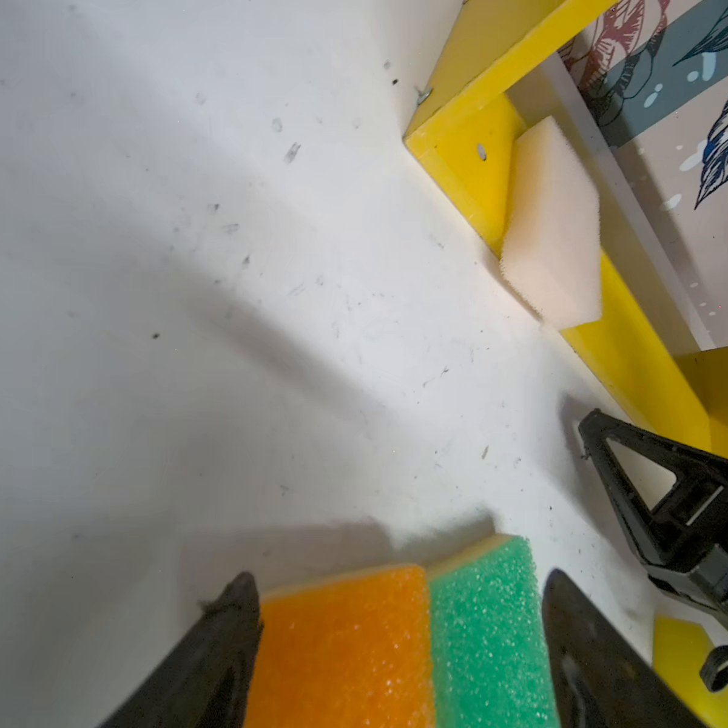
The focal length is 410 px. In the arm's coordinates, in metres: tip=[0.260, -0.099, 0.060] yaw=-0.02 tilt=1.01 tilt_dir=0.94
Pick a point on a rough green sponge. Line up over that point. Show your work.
Rough green sponge: pixel (492, 668)
Going straight down, the gripper lands at: (280, 563)
Gap right in the picture ≈ 0.086 m
Gap up in the picture ≈ -0.042 m
Picture right, in the arm's axes = (cos(yaw), sin(yaw)) = (cos(-0.02), sin(-0.02)) = (1.000, -0.020)
Picture up, in the arm's axes = (-sin(yaw), cos(yaw)) = (0.020, 1.000)
Move = gap right × picture right + gap up × picture up = 0.086 × (1.000, -0.020) + (-0.042) × (0.020, 1.000) = (0.085, -0.044) m
New position = tip + move = (0.260, -0.099) + (0.085, -0.044) = (0.345, -0.143) m
Distance to move = √(0.085² + (-0.044)²) = 0.096 m
Lined up already (within 0.02 m)? 0.096 ≥ 0.02, so no
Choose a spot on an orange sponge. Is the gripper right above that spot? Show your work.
Orange sponge: pixel (342, 658)
Going straight down, the gripper lands at: (280, 563)
Gap right in the picture ≈ 0.010 m
Gap up in the picture ≈ -0.022 m
Picture right, in the arm's axes = (cos(yaw), sin(yaw)) = (cos(-0.02), sin(-0.02)) = (1.000, -0.020)
Picture up, in the arm's axes = (-sin(yaw), cos(yaw)) = (0.020, 1.000)
Move = gap right × picture right + gap up × picture up = 0.010 × (1.000, -0.020) + (-0.022) × (0.020, 1.000) = (0.010, -0.022) m
New position = tip + move = (0.260, -0.099) + (0.010, -0.022) = (0.270, -0.121) m
Distance to move = √(0.010² + (-0.022)²) = 0.024 m
Lined up (within 0.02 m)? 0.024 ≥ 0.02, so no
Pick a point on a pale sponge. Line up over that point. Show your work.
Pale sponge: pixel (548, 266)
Going straight down, the gripper lands at: (280, 563)
Gap right in the picture ≈ 0.131 m
Gap up in the picture ≈ 0.133 m
Picture right, in the arm's axes = (cos(yaw), sin(yaw)) = (cos(-0.02), sin(-0.02)) = (1.000, -0.020)
Picture up, in the arm's axes = (-sin(yaw), cos(yaw)) = (0.020, 1.000)
Move = gap right × picture right + gap up × picture up = 0.131 × (1.000, -0.020) + 0.133 × (0.020, 1.000) = (0.134, 0.130) m
New position = tip + move = (0.260, -0.099) + (0.134, 0.130) = (0.394, 0.031) m
Distance to move = √(0.134² + 0.130²) = 0.187 m
Lined up already (within 0.02 m)? 0.187 ≥ 0.02, so no
